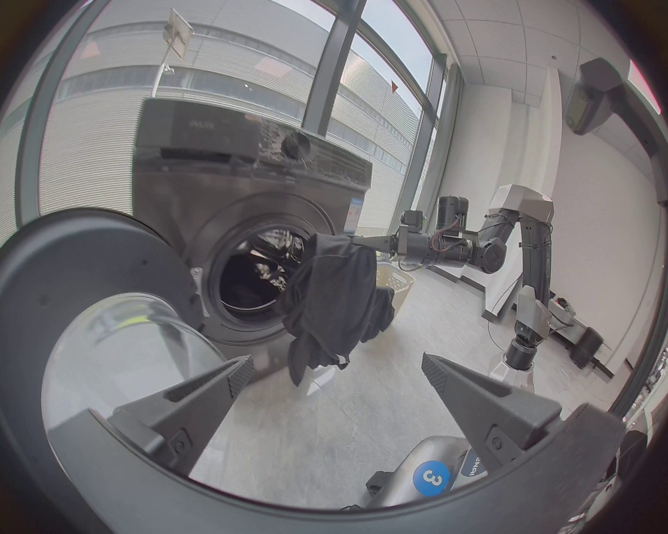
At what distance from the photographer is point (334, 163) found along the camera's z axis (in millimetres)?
418

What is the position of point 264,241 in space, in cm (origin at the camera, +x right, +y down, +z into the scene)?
(-28.0, -10.8, 72.2)

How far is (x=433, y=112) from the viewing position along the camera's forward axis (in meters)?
1.59

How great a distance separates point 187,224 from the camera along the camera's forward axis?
261 mm

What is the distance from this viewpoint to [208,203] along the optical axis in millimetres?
274

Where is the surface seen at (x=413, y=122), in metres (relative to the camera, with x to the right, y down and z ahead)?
(0.886, -1.600, 1.566)

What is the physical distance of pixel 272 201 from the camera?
0.36 metres

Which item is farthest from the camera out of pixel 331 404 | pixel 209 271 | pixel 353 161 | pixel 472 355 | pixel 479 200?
pixel 479 200

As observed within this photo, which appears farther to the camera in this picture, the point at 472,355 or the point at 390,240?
the point at 472,355

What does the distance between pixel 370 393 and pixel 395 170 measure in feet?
6.22

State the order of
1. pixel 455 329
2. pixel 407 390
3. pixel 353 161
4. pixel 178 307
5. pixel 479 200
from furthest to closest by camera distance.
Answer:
pixel 479 200 → pixel 455 329 → pixel 407 390 → pixel 353 161 → pixel 178 307

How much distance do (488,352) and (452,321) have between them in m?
0.39

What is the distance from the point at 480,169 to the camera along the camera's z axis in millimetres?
1653

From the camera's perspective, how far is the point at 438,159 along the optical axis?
71.16 inches

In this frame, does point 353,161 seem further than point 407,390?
No

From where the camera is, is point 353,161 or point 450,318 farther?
point 450,318

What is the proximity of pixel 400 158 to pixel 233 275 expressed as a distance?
1895 mm

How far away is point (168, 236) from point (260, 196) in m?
0.19

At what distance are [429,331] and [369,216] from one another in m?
1.16

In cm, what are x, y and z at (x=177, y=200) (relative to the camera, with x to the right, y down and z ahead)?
(-25.5, -11.0, 23.3)

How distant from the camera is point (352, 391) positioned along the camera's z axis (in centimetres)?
67.0

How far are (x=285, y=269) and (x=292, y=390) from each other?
1.666 feet

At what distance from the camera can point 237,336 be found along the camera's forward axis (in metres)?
0.45
